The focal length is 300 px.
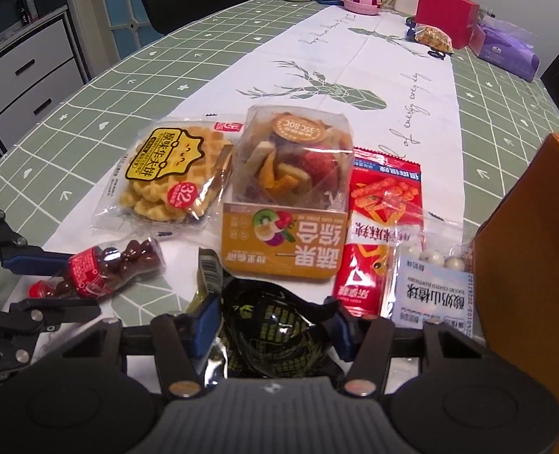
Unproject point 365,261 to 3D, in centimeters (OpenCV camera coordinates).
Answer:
(5.1, 2.1, 17.3)

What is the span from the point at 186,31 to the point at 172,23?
0.449ft

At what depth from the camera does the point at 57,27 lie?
42.60 inches

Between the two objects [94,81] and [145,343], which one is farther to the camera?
[94,81]

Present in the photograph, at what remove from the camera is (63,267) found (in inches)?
5.96

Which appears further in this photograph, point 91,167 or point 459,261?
point 91,167

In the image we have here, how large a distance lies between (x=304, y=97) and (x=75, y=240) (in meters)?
0.26

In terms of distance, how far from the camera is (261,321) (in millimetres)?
113

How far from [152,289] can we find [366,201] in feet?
0.50

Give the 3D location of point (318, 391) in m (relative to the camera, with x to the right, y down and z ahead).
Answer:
(0.008, 0.032, 0.052)

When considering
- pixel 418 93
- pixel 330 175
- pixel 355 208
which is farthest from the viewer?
pixel 418 93

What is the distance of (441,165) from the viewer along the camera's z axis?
242mm

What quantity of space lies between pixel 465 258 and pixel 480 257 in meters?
0.01

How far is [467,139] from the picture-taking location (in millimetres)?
270

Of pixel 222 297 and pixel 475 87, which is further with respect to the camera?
pixel 475 87

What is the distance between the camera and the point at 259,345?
111 mm

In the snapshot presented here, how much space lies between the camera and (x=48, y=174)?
24.1cm

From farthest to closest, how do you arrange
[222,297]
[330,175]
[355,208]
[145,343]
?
[355,208] > [330,175] > [222,297] > [145,343]

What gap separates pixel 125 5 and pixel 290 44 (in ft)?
4.77

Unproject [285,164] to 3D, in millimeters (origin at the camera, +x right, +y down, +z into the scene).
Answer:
(3, -34, 161)

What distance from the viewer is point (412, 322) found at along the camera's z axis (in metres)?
0.14

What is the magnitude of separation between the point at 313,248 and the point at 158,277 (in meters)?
0.10

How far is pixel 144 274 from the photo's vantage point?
17.8 cm
